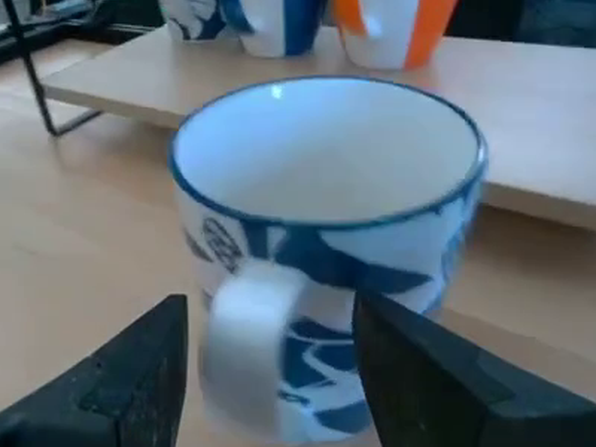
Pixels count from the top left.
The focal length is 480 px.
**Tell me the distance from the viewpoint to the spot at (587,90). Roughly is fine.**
Somewhere near 12 in.

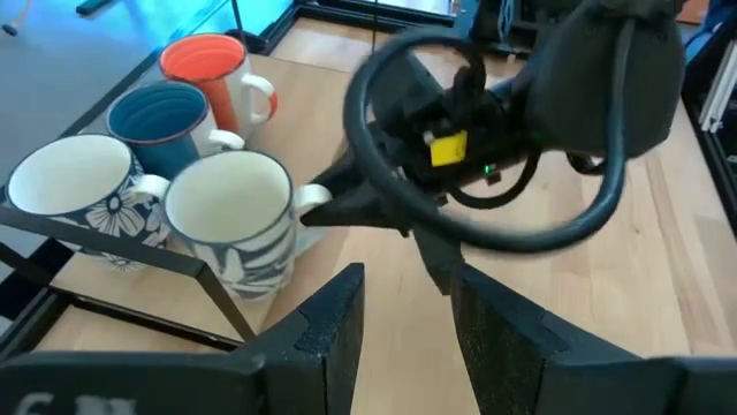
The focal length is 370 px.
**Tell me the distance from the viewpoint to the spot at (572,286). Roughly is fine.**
Somewhere near 16 in.

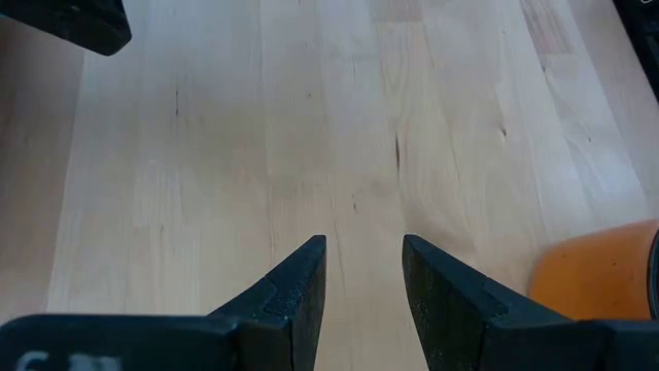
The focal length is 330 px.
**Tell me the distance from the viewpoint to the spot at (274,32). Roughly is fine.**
Somewhere near 11 in.

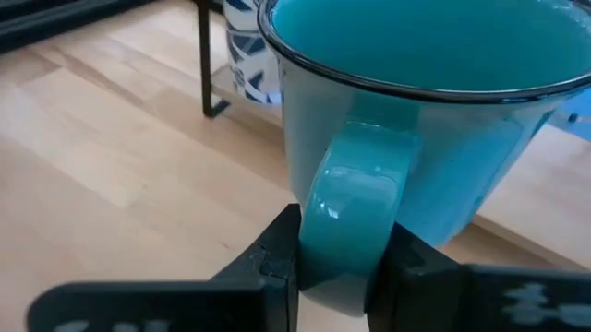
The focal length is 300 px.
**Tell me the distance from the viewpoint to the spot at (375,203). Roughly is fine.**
Somewhere near 3 in.

